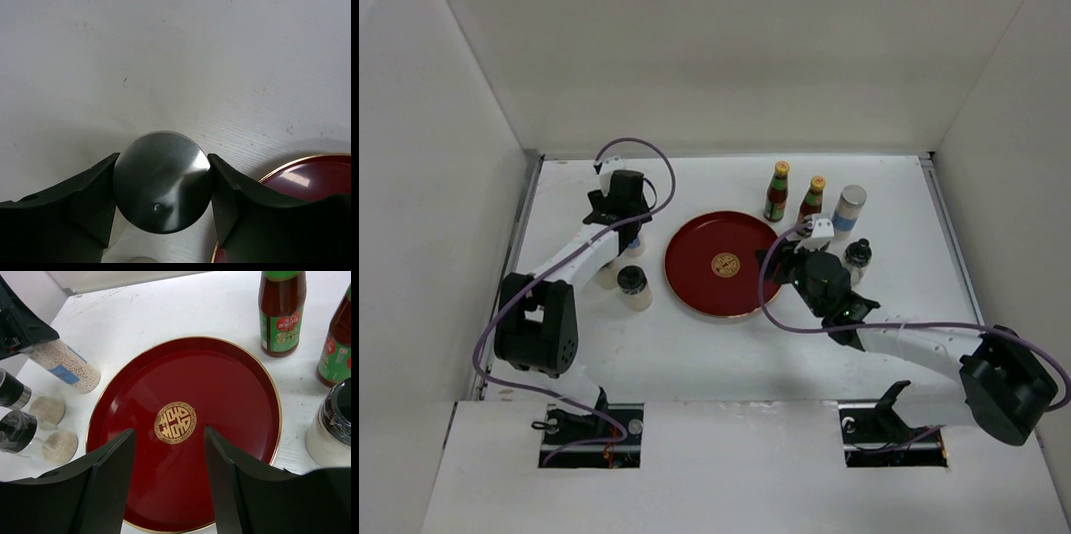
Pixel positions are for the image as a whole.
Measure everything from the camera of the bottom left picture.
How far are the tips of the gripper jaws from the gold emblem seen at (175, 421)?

18.6 centimeters.

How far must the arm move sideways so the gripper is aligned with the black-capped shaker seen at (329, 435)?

13.7 centimeters right.

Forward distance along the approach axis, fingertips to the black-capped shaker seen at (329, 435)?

1.5 centimeters.

